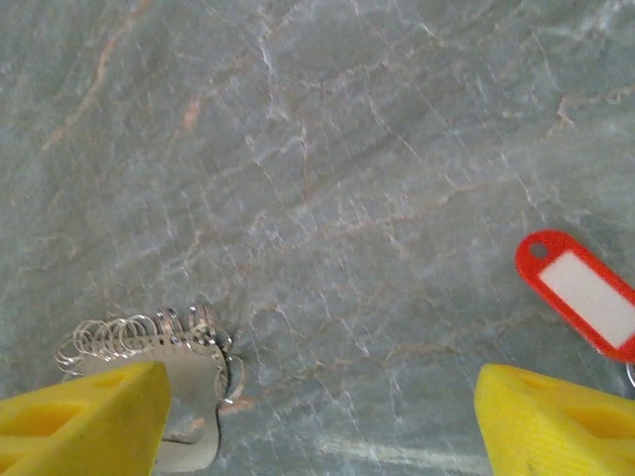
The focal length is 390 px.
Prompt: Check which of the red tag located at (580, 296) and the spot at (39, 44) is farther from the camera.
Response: The spot at (39, 44) sits farther back.

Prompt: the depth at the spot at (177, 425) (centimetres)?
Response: Close to 23.1 centimetres.

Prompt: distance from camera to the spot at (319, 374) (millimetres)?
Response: 181 millimetres.

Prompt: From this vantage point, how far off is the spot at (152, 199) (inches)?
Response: Around 9.8 inches.

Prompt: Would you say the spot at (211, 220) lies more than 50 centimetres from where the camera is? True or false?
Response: false

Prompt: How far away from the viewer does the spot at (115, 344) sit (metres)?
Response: Its depth is about 0.266 metres.

